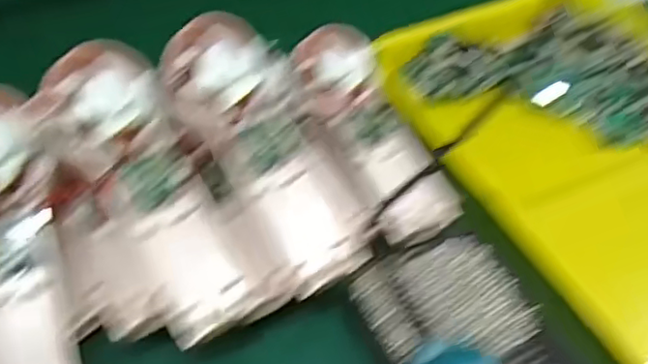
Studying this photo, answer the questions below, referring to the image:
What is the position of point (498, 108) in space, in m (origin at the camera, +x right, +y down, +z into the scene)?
(0.132, -0.055, 0.481)

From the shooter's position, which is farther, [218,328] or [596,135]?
[596,135]

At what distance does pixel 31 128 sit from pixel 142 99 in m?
0.062

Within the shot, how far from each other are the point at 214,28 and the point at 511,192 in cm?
21.5

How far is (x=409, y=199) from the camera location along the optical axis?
405 mm

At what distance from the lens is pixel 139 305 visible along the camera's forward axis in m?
0.347

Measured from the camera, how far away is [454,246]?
0.387 meters

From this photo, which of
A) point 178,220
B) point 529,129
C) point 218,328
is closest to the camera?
point 218,328

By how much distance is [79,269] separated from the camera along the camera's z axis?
0.354m

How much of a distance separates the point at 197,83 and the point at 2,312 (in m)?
0.166

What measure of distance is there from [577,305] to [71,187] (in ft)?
0.994

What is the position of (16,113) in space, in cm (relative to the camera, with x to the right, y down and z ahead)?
(-17.0, -3.8, 35.2)

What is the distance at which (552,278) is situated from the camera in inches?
14.80

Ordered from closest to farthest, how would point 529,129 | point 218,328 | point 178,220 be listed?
point 218,328 → point 178,220 → point 529,129

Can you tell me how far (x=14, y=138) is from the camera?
1.152 ft

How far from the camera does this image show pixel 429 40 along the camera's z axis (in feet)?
1.731

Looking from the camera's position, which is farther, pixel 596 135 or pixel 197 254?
pixel 596 135

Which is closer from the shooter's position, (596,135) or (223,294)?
(223,294)

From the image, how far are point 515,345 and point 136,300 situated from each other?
0.211m

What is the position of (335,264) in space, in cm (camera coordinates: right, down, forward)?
(0.6, 4.8, 36.7)

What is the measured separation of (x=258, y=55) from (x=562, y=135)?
0.783 ft

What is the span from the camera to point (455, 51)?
0.519 m

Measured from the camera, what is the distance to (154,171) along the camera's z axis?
365 millimetres
